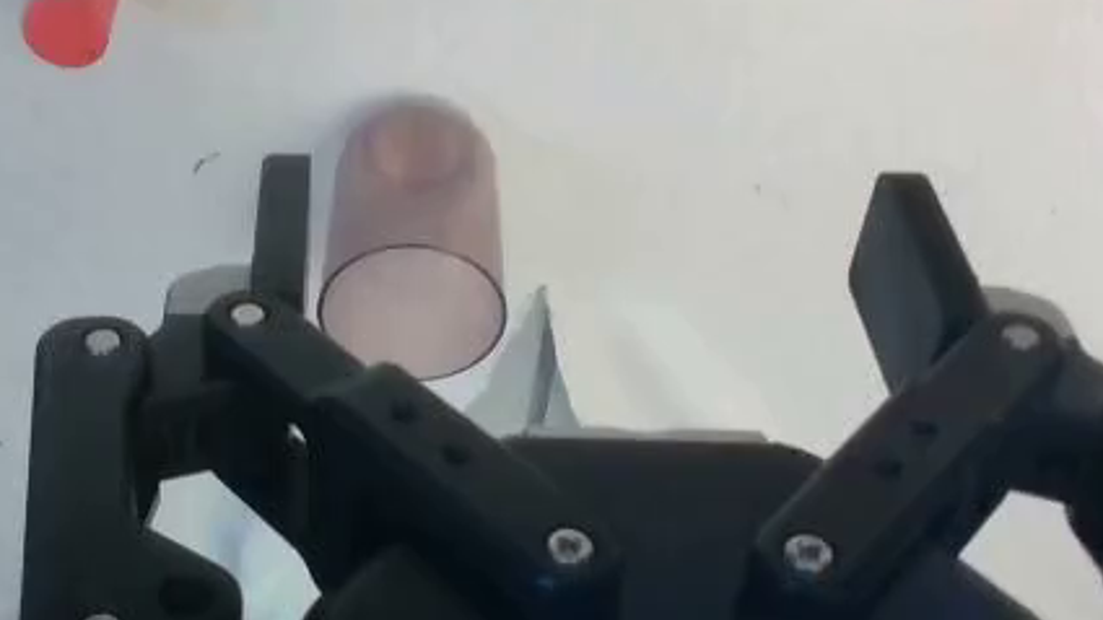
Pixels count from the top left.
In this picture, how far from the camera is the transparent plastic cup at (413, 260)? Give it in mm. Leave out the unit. 553
